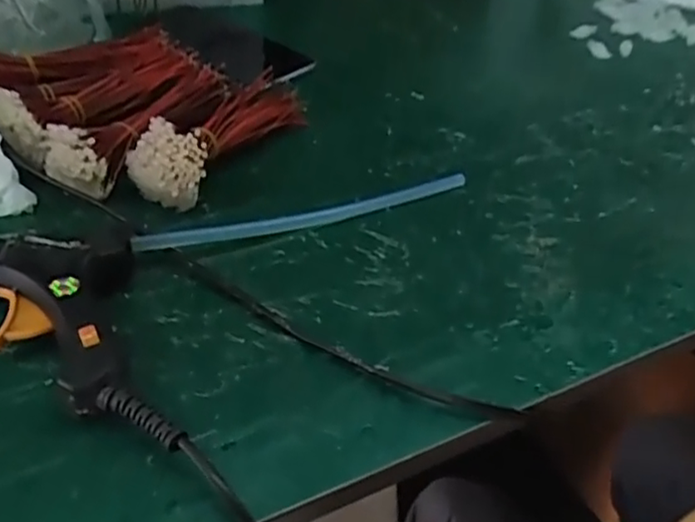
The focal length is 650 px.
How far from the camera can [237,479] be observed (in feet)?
0.839

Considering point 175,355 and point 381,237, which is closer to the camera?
point 175,355

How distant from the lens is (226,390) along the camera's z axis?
279 millimetres

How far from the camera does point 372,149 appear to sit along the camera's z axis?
1.444 ft

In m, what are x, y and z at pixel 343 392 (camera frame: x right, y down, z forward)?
(-0.002, 0.057, 0.282)

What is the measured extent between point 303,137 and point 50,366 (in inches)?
8.95

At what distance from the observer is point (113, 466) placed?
247 millimetres

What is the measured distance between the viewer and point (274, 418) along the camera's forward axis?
269mm

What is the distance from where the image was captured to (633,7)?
67.1cm

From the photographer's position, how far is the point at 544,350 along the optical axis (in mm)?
312

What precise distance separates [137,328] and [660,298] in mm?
269

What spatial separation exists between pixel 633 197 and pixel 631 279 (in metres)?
0.088

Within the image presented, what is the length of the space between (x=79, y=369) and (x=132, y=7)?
41.2 centimetres

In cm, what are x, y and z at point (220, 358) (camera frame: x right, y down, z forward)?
(-5.7, 4.4, 29.1)

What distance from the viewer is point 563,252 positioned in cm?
37.3

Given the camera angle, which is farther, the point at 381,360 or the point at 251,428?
the point at 381,360

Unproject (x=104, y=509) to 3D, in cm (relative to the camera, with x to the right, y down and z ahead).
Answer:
(-8.8, 9.0, 23.5)

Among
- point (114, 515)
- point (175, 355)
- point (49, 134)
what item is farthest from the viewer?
point (49, 134)

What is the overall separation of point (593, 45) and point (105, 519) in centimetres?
57.3

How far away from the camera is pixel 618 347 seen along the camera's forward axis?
318 mm

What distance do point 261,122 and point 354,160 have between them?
0.066 m

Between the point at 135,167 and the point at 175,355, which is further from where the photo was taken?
the point at 135,167

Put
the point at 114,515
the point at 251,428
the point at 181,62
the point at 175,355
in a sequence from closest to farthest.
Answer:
1. the point at 114,515
2. the point at 251,428
3. the point at 175,355
4. the point at 181,62
